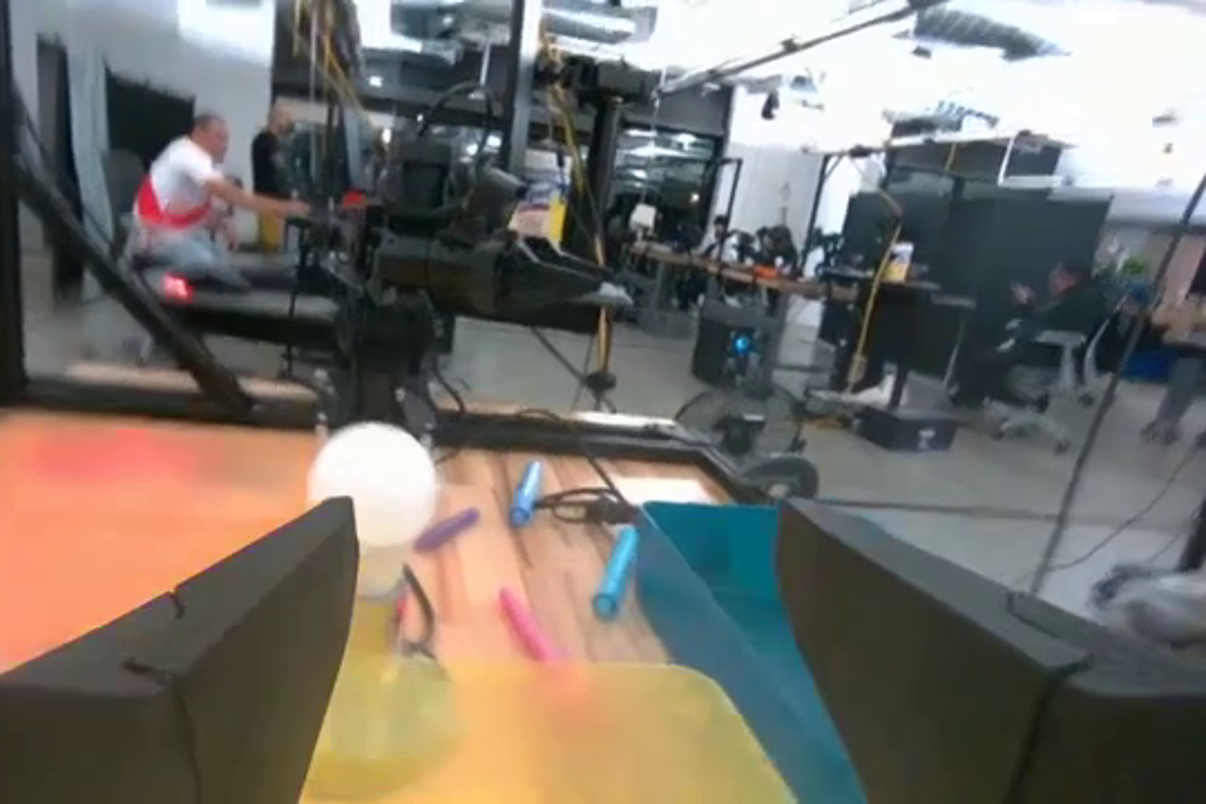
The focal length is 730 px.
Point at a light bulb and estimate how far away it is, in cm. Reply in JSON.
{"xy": [371, 467], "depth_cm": 31.1}
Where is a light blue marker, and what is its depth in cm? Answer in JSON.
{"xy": [626, 548], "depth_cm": 55.2}
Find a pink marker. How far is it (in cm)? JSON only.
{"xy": [532, 639], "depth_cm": 44.0}
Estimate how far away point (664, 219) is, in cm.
562.2
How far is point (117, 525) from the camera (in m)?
0.509
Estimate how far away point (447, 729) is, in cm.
31.1
